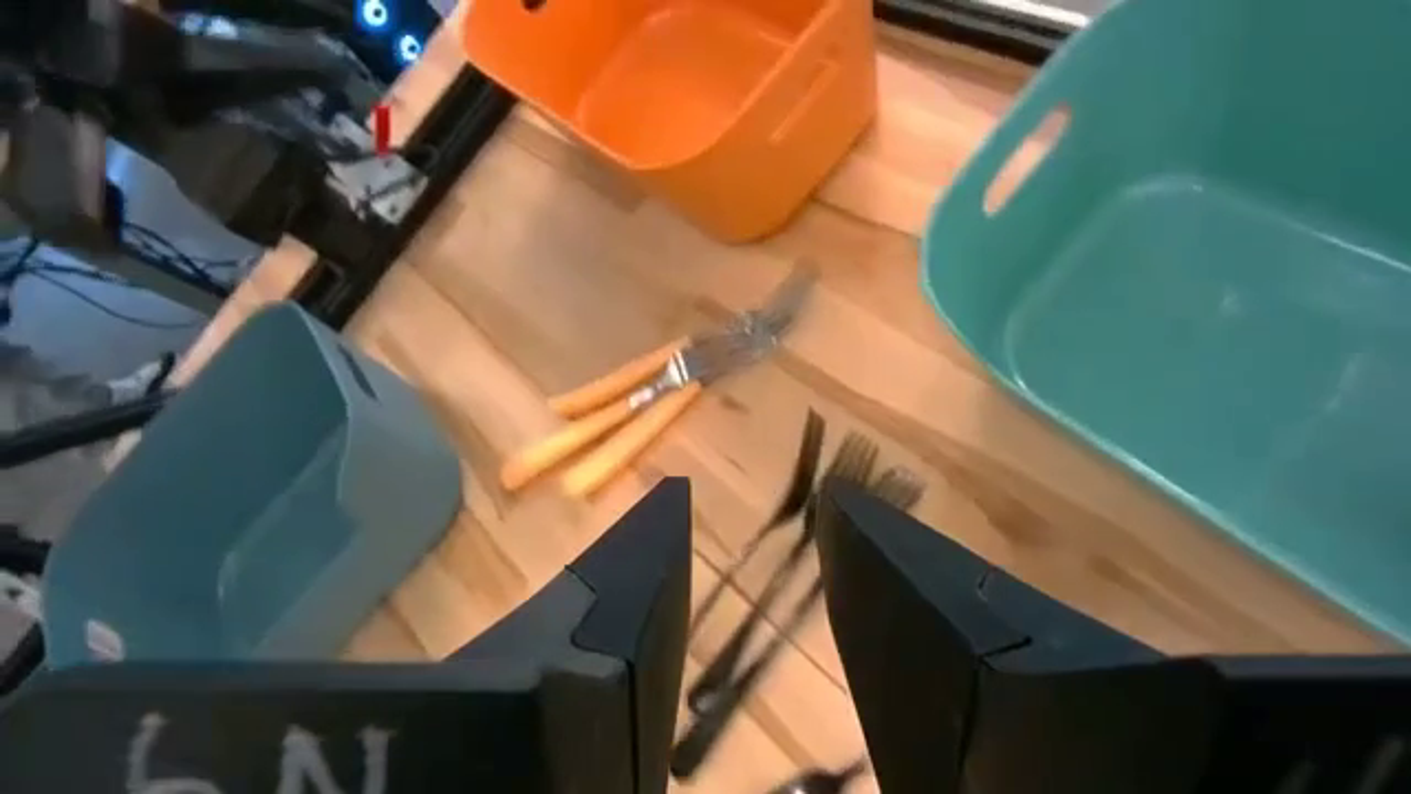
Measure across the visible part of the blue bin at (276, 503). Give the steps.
Real size ≈ 20.6 cm
Edges: (139, 446), (351, 634)
Size in the image = sqrt((351 - 139)^2 + (634 - 446)^2) = 283 px
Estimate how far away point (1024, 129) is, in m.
0.304
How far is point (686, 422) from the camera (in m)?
0.456
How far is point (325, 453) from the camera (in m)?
0.582
